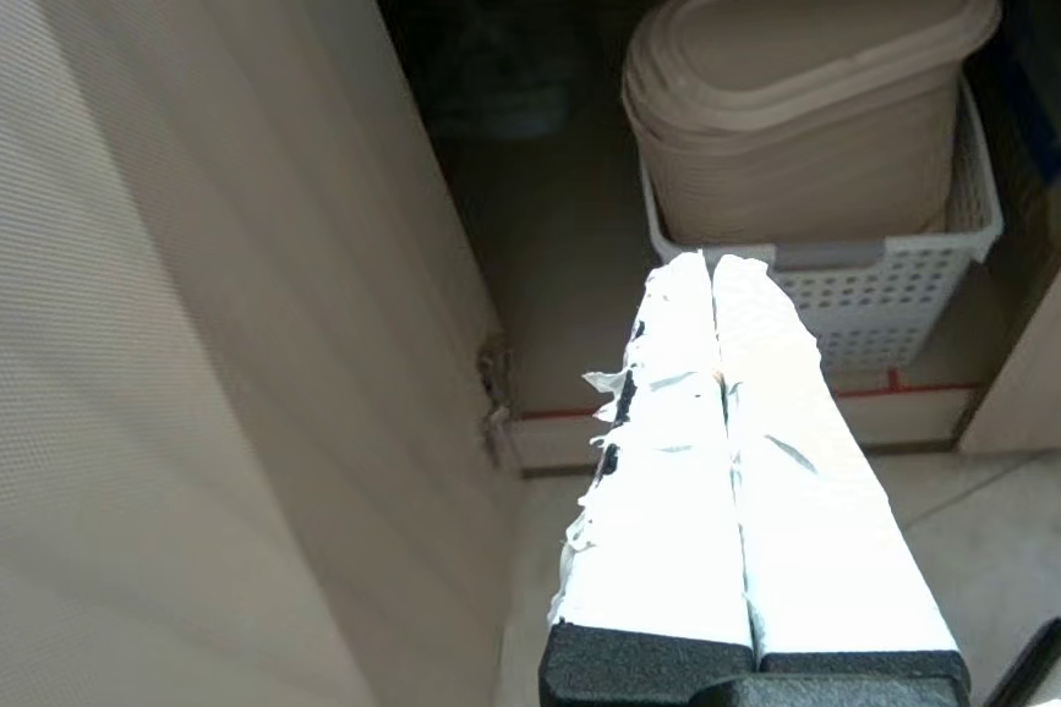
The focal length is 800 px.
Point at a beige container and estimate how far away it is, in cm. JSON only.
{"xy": [797, 58], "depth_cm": 50.1}
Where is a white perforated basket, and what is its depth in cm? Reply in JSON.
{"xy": [868, 288], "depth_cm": 62.8}
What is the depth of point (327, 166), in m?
0.381
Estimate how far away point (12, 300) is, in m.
0.208
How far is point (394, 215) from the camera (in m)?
0.463
